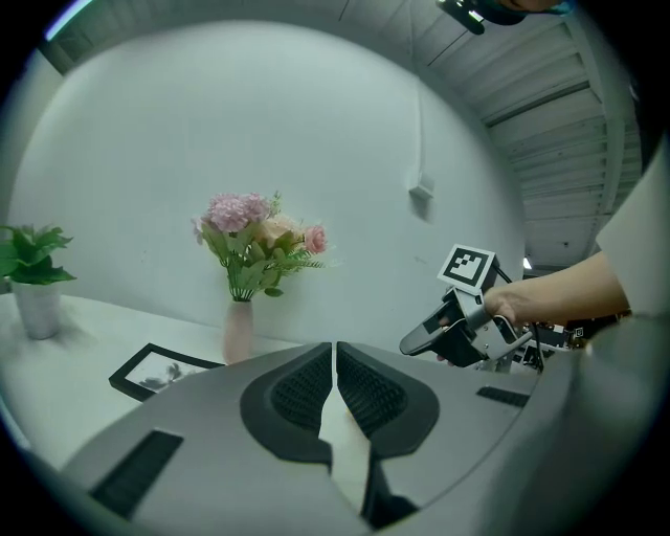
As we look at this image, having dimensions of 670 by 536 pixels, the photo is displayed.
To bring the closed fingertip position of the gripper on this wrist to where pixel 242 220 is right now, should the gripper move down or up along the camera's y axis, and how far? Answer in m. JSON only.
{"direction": "up", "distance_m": 0.114}

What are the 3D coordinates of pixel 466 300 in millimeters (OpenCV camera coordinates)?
(166, 43, 164)

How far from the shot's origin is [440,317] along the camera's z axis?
202 millimetres

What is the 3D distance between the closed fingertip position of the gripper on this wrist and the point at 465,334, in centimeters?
20.4

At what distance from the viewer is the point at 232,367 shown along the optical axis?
0.064m

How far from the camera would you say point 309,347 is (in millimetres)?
98

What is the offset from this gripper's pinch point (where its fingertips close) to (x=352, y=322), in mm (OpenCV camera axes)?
(46, 120, 361)

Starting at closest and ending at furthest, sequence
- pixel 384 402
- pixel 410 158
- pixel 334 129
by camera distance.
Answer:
pixel 384 402, pixel 334 129, pixel 410 158

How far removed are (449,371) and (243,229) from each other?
252mm

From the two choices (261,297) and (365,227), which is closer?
(261,297)

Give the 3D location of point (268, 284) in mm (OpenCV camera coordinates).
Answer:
(-121, 32, 277)

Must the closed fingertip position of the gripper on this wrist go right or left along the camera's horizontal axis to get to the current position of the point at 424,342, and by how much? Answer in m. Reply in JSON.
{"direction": "right", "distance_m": 0.127}

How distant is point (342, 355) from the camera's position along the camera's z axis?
95mm

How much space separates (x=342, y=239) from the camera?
44.7cm

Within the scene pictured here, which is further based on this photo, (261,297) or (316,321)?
(316,321)

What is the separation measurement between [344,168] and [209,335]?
0.590 metres

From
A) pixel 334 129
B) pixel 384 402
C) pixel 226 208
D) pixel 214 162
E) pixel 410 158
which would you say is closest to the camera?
pixel 384 402

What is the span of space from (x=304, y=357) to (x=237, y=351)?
0.261 metres

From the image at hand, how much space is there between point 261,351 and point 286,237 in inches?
10.95

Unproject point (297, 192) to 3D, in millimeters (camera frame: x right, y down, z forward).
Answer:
(-99, -202, 398)

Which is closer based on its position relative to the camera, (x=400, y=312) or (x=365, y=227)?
(x=365, y=227)

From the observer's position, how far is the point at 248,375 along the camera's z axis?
0.061 metres

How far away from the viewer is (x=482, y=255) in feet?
0.559

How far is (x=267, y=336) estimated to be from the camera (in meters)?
0.394

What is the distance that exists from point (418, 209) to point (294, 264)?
51.7 cm

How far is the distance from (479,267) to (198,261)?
559 mm

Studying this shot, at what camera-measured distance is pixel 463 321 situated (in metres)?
0.180
